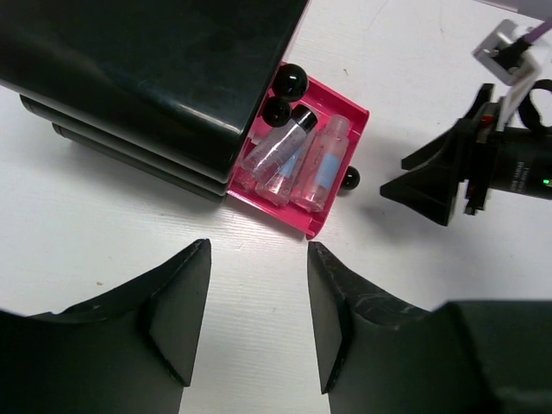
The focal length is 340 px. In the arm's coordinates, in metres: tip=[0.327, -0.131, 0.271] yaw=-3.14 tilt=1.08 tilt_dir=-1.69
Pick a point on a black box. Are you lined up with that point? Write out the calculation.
Black box: pixel (156, 78)
Where the gripper would land, going straight down: (218, 262)
Offset right in the image ≈ -0.060 m
Offset up in the image ≈ 0.123 m
Image right, in the arm's axes = (cos(yaw), sin(yaw)) = (cos(-3.14), sin(-3.14)) = (-1.000, -0.002)
Image up, in the arm's axes = (-sin(yaw), cos(yaw)) = (0.002, -1.000)
Move = offset right * image right + offset up * image up = -0.060 * (-1.000, -0.002) + 0.123 * (0.002, -1.000) = (0.060, -0.123) m
New position = tip + move = (0.327, -0.131) + (0.060, -0.123) = (0.387, -0.254) m
Length of the move = sqrt(0.060^2 + (-0.123)^2) = 0.137 m
Lined up (within 0.02 m)? 0.137 >= 0.02, so no
